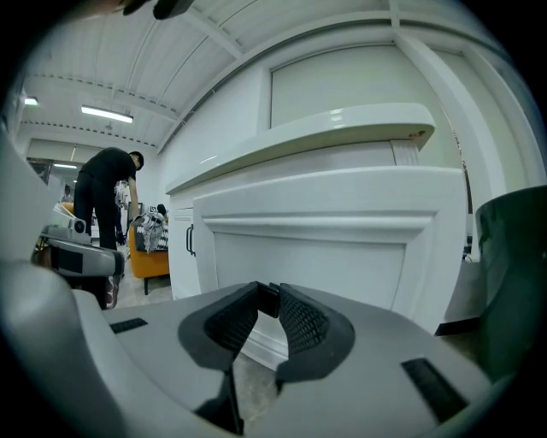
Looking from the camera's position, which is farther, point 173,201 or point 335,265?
point 173,201

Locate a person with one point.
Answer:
(107, 205)

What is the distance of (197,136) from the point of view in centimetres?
160.5

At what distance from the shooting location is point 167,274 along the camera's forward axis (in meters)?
0.88

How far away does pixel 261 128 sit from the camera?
100.4 centimetres

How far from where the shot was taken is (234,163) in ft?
1.06

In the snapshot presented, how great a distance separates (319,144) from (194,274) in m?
0.61

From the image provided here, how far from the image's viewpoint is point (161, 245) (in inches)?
32.51

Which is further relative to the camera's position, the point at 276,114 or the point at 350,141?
the point at 276,114

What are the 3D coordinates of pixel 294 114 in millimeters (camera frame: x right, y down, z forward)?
(205, -966, 982)

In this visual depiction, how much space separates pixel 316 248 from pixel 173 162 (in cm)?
300.9

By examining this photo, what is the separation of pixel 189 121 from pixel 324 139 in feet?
9.95

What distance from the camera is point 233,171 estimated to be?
0.36 metres

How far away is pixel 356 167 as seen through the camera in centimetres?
19.9

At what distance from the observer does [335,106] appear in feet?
2.63

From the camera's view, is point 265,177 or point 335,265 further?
point 265,177

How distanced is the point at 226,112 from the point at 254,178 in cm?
156.5

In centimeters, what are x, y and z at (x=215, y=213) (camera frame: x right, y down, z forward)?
(-6.6, -0.8, 14.5)
